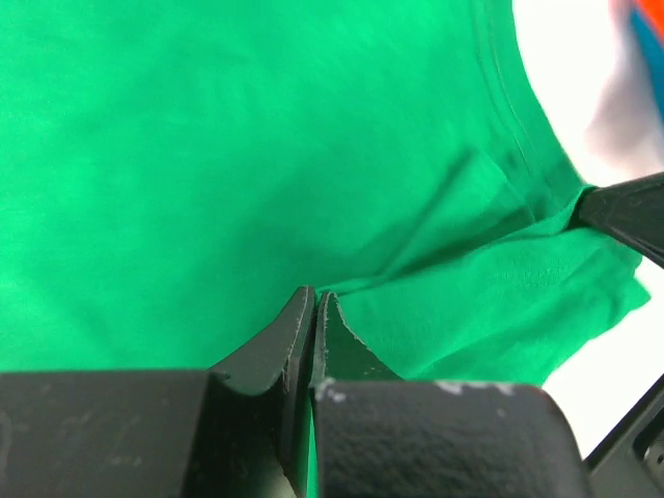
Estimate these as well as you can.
(1) So how far away from us is the green cloth near [209, 156] in this picture (m)?
Solution: roughly 0.174 m
